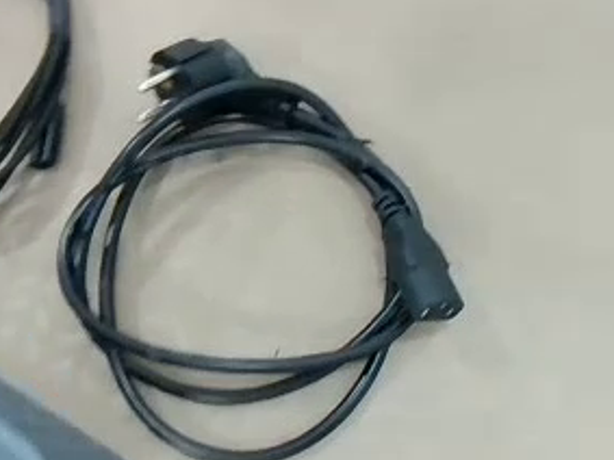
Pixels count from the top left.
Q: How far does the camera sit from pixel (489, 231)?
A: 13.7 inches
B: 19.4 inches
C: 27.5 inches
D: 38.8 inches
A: A
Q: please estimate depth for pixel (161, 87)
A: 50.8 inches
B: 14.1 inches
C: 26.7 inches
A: B
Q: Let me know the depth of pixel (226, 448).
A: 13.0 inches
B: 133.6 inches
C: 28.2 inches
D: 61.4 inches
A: A
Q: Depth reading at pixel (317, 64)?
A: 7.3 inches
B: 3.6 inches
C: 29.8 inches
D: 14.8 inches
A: D
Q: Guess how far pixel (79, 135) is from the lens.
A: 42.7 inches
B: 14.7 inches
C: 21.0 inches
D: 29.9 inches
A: B
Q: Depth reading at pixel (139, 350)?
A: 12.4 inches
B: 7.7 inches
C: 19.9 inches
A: A
